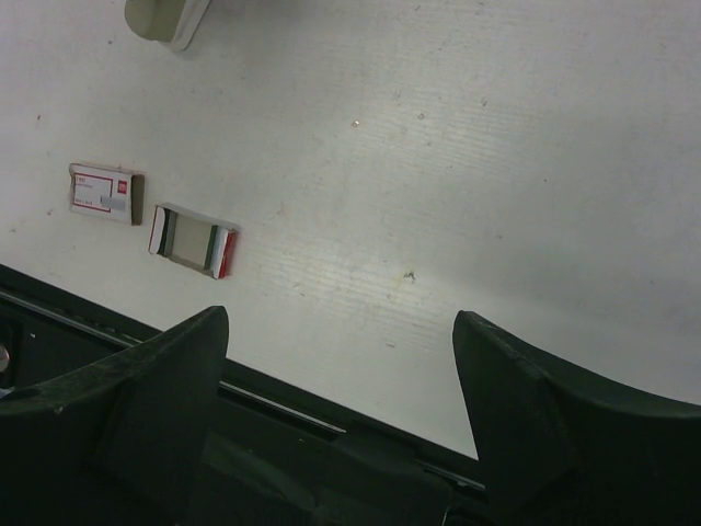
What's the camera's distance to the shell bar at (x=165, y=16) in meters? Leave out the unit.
0.281
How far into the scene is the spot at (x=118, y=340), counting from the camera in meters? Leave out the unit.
0.372
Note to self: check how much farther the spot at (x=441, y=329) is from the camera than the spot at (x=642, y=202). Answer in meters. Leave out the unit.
0.044
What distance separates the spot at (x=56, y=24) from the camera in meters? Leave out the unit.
0.346
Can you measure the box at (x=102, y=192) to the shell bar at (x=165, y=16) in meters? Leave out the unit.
0.142
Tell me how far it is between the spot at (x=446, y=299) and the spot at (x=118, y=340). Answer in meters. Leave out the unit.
0.282
